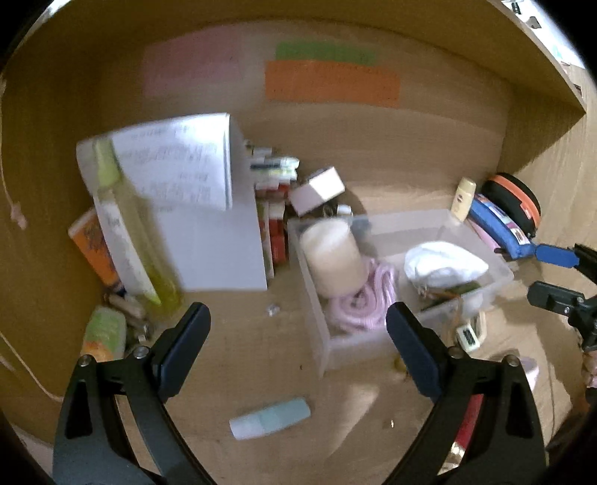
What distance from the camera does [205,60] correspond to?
0.710ft

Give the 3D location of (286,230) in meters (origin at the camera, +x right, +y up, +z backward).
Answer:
(-0.017, 0.017, -0.292)

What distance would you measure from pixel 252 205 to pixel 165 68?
24.8cm

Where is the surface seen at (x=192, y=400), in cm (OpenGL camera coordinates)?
(-10.5, -15.4, -16.9)

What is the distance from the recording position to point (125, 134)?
0.135 meters

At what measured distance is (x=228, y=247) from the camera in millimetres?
248

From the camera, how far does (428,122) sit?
1.057ft

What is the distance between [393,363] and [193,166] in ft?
0.857

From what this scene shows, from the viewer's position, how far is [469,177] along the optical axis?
1.320 feet

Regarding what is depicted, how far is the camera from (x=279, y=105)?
0.280 metres

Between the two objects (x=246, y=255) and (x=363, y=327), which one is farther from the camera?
(x=246, y=255)

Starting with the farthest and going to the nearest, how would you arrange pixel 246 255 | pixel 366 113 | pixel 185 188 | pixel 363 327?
pixel 366 113
pixel 246 255
pixel 363 327
pixel 185 188

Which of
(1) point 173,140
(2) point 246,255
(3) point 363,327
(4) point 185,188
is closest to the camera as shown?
(1) point 173,140

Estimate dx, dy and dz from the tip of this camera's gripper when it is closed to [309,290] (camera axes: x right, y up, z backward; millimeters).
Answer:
(9, -5, -63)

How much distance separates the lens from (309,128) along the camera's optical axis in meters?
0.308

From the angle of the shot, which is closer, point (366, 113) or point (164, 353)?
point (164, 353)

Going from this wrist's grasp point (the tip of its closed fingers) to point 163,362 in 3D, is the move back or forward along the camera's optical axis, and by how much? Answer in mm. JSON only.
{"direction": "back", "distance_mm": 70}

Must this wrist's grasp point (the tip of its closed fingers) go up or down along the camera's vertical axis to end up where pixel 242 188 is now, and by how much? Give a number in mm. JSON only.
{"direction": "up", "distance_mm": 85}

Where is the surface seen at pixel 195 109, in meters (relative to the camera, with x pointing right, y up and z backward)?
(-0.145, 0.187, -0.257)

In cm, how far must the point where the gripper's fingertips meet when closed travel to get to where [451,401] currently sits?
9.8

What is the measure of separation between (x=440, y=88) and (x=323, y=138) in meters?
0.244

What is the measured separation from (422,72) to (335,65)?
0.157 meters

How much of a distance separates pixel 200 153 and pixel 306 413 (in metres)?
0.227

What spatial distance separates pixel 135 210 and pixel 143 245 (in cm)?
3.9

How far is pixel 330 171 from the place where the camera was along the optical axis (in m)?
0.287

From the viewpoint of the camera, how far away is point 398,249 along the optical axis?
34.2cm
